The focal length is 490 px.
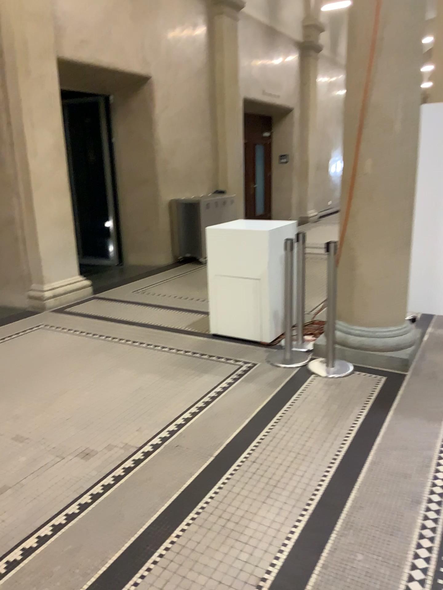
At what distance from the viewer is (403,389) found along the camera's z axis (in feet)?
10.6

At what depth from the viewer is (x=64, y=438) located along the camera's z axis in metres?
2.80

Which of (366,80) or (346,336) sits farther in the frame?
(346,336)

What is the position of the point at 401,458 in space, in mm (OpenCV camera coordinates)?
(926, 872, 2516)

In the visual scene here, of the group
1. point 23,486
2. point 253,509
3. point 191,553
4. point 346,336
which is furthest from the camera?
point 346,336

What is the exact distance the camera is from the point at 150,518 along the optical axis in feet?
7.05

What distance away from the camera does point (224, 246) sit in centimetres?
423

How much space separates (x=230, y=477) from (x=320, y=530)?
1.73ft

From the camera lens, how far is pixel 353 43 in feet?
11.3

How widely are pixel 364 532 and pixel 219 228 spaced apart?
8.98 feet

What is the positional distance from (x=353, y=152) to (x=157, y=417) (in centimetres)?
227

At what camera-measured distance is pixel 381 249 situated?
3572 millimetres

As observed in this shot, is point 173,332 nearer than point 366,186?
No

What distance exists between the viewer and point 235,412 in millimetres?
3037

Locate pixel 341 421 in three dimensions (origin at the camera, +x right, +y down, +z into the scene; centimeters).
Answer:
(71, 78, 288)

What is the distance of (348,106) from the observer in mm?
3607

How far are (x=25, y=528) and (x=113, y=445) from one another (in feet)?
2.23

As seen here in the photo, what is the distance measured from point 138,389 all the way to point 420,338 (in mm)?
2220

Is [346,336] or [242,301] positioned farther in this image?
[242,301]

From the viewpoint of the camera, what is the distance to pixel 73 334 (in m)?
4.49

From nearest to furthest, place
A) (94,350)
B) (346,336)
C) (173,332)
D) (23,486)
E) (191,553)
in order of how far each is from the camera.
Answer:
(191,553), (23,486), (346,336), (94,350), (173,332)

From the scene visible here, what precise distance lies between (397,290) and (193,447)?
196 cm

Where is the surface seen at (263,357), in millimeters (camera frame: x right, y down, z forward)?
(336, 544, 3889)
